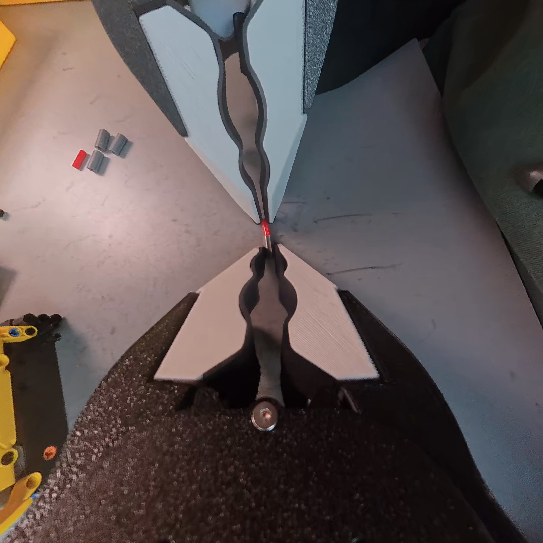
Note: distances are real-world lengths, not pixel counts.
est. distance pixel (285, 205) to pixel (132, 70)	4.0 inches.
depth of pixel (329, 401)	2.3 inches.
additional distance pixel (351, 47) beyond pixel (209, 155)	1.7 inches.
